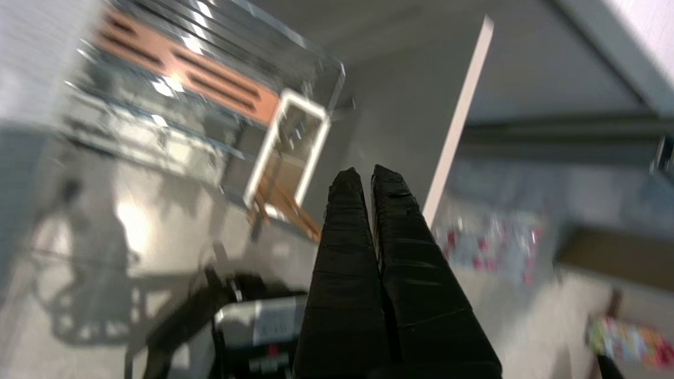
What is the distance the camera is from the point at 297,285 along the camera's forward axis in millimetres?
1183

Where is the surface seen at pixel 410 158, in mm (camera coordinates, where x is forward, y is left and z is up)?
(411, -76, 33)

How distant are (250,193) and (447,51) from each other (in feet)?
0.92

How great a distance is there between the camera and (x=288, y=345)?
91.3 cm

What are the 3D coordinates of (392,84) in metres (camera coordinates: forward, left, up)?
(0.481, -0.068, 0.131)

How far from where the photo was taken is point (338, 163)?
499mm

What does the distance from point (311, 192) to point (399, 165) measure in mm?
140

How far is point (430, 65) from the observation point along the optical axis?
0.44 meters

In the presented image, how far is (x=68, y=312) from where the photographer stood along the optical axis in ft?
2.93

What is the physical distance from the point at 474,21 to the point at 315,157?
0.27 m

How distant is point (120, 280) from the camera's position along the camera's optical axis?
3.074 feet

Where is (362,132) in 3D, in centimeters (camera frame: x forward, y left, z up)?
(48.9, -3.0, 7.3)

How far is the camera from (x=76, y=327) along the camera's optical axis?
2.945ft

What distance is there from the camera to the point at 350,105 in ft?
1.74

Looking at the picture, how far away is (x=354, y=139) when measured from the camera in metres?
0.49
